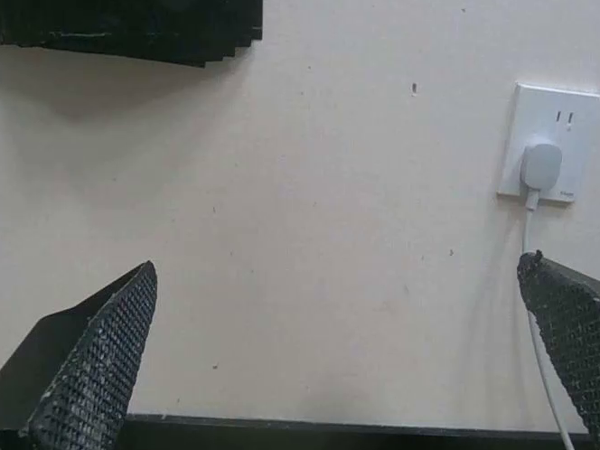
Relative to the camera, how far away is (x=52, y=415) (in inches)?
3.00

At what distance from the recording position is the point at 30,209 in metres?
0.48

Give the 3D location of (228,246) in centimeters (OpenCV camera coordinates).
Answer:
(-8.0, 1.9, 49.1)

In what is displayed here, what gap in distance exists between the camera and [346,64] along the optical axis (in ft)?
1.44

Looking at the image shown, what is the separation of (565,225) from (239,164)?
1.192 feet

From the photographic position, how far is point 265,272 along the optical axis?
0.50 m

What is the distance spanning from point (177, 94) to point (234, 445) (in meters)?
0.33

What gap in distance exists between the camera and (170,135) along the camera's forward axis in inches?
18.08

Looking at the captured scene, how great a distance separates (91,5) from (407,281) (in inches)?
14.75

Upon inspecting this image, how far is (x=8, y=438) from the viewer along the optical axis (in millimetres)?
71

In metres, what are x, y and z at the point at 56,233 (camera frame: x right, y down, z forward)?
(-0.272, 0.008, 0.488)

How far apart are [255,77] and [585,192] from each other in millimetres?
365

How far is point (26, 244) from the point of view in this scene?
491 millimetres

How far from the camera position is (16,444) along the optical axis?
7.1 cm

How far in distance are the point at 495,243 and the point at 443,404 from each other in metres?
0.17

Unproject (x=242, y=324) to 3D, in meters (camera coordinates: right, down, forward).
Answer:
(-0.068, 0.090, 0.517)

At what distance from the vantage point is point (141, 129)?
1.501 feet
